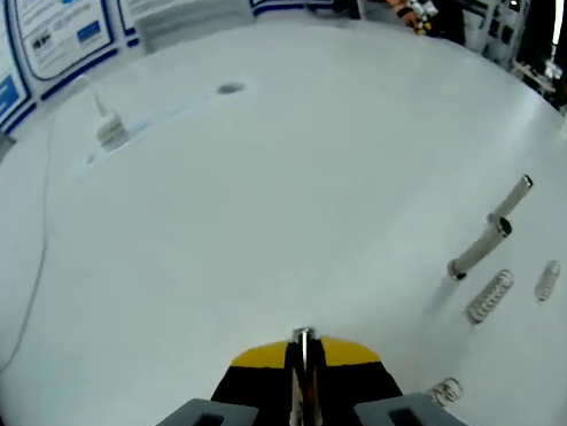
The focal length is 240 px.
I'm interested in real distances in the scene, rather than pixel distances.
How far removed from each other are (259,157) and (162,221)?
0.322 feet

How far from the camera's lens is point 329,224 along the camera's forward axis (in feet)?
0.54

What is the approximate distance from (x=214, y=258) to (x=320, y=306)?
0.243 feet

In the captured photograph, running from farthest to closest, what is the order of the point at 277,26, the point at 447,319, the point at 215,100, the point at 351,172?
1. the point at 277,26
2. the point at 215,100
3. the point at 351,172
4. the point at 447,319

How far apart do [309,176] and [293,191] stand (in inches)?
0.81

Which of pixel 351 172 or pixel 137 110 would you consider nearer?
pixel 351 172

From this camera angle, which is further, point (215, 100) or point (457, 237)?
point (215, 100)

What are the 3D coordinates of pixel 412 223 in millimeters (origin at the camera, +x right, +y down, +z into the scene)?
(96, 7, 164)

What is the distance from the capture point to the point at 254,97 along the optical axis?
28.6 cm

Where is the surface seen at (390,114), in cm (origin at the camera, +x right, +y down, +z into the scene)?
(12.8, -12.3, 26.0)

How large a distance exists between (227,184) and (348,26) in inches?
34.73

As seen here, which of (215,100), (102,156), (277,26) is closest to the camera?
(102,156)

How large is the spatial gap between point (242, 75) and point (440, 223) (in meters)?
0.34

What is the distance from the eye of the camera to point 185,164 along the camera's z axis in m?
0.21

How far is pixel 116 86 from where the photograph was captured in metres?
0.41

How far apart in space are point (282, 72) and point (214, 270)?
32.3 centimetres

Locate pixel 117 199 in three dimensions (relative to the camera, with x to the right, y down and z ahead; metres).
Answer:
(-0.157, -0.015, 0.191)

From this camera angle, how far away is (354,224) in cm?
16.5

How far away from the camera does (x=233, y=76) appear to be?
1.118 feet

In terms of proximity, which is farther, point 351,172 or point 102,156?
point 102,156

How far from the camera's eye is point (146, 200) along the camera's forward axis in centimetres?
18.8

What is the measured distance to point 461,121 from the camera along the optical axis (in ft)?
0.88

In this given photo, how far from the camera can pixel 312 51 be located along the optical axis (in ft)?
1.40
